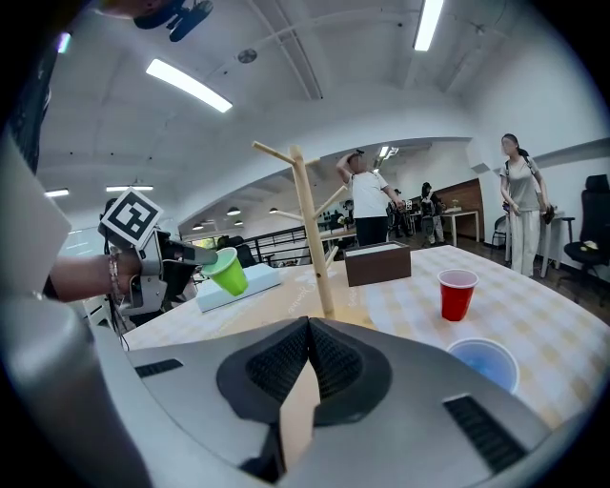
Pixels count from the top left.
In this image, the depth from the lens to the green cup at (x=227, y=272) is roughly 0.7 feet.
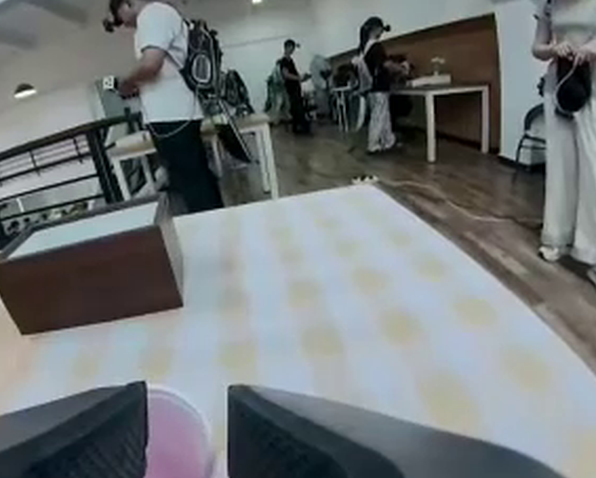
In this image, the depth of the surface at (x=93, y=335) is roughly 0.9 feet.
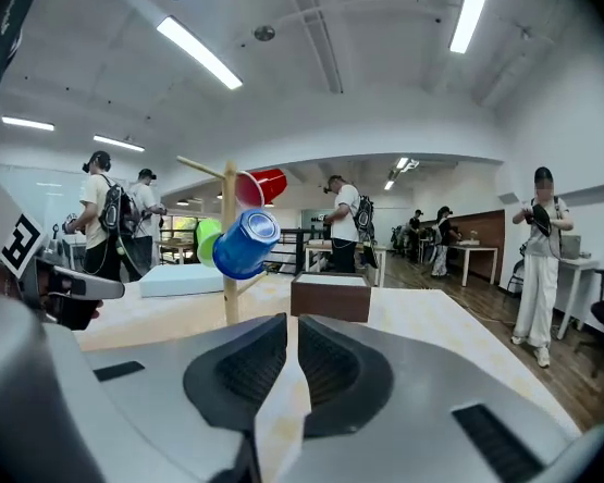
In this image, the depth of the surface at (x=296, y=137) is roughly 8.8 feet.
